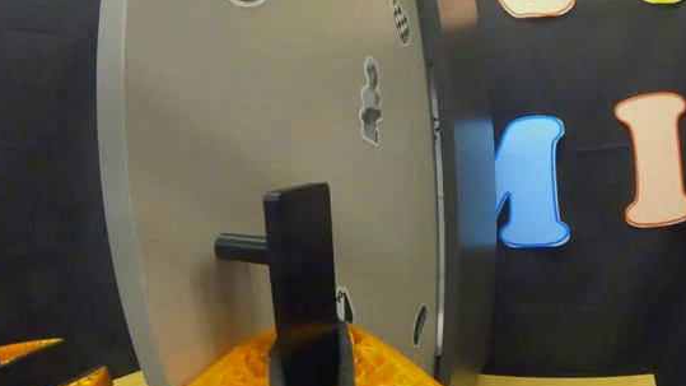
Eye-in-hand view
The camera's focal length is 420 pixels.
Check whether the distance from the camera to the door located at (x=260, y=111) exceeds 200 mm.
No.
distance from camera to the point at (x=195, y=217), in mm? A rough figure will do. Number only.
128
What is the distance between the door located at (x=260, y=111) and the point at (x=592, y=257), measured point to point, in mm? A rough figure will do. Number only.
819
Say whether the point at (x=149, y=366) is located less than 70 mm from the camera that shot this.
No.
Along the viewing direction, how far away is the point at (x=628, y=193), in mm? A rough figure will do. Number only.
685
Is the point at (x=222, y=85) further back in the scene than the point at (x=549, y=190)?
No.
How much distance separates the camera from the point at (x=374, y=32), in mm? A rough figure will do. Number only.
283
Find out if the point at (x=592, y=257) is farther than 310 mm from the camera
Yes.
